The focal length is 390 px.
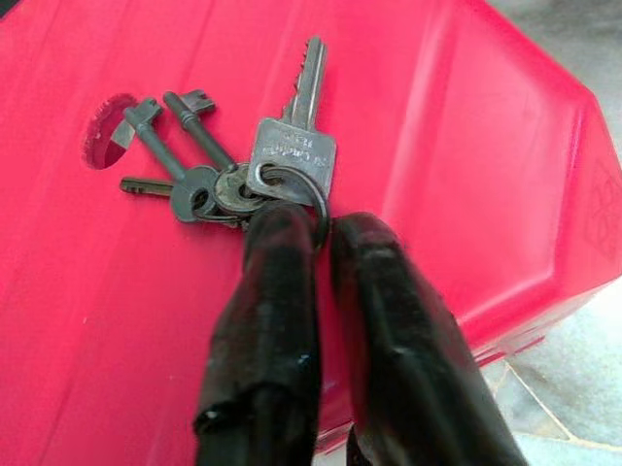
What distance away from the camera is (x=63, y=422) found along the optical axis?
0.111 m

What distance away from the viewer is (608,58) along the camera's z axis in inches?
19.55

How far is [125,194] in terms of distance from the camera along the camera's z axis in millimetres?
131

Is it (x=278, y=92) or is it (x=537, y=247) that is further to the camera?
(x=278, y=92)

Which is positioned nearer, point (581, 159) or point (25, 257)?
point (581, 159)

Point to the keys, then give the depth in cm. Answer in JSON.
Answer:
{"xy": [242, 169], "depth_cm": 11.3}

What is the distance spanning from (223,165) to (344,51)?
53mm

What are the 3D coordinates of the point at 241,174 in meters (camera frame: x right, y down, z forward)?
(-0.019, -0.015, 0.111)

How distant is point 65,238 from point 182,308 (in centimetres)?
5.8

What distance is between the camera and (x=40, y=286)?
131mm

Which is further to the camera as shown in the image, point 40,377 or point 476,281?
point 40,377

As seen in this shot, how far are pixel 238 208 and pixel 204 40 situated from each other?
0.237ft

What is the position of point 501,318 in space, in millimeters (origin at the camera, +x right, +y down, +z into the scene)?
(48, 23, 94)

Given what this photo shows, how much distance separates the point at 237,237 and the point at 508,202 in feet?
0.242

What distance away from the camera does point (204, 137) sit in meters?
0.116

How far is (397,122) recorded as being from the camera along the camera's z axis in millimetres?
113

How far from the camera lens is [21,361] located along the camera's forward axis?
12.2cm

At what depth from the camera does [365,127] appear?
0.114 metres
